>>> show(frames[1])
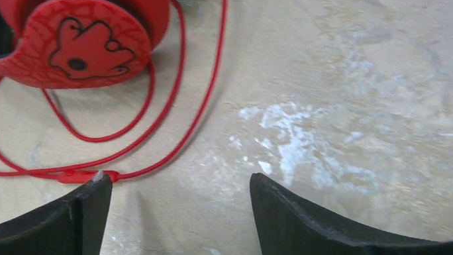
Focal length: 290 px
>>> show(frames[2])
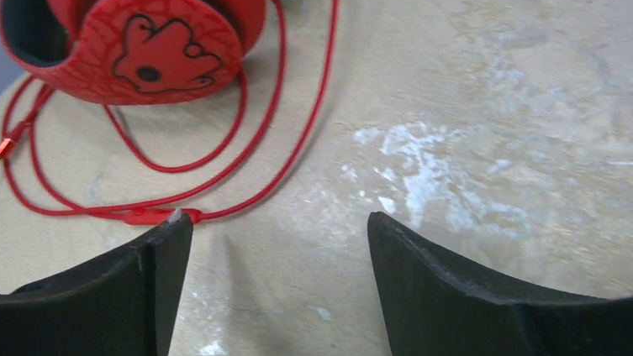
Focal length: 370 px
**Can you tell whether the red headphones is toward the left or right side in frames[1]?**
left

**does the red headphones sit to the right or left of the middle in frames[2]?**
left

